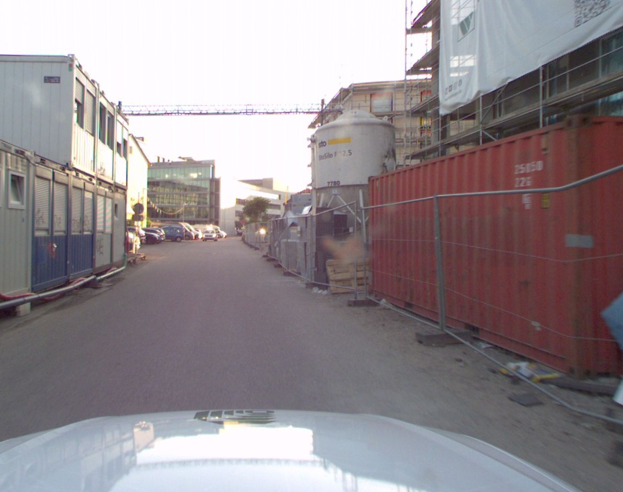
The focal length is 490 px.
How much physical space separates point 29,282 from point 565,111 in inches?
561

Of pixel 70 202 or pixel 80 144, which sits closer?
pixel 70 202

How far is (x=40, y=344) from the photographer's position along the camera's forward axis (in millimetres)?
6543

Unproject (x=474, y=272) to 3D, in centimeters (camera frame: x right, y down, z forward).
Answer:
(210, 33, 714)

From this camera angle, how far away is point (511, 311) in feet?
20.9

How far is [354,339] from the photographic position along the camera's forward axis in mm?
7377

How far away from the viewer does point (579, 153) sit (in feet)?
17.3

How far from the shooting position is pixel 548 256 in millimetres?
5751

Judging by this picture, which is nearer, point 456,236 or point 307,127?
point 456,236

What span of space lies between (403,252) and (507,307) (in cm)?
305

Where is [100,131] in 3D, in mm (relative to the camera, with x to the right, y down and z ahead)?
(-6608, -3528, 14254)

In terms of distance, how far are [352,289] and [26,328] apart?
7.31 metres

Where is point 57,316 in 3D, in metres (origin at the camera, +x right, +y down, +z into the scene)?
(-5.02, 1.38, 8.99)

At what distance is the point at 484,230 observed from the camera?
6896 mm

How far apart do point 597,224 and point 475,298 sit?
2.14 meters

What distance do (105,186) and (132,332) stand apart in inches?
367

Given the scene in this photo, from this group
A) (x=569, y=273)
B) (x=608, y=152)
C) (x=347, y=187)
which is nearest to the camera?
(x=608, y=152)

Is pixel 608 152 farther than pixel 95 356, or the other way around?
pixel 95 356

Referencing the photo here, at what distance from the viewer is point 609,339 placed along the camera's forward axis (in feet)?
16.5

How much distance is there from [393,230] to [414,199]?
42.0 inches

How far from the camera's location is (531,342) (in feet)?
20.0

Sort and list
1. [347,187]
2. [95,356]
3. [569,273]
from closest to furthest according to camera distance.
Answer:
[569,273]
[95,356]
[347,187]

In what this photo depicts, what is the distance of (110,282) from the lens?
15.1 metres
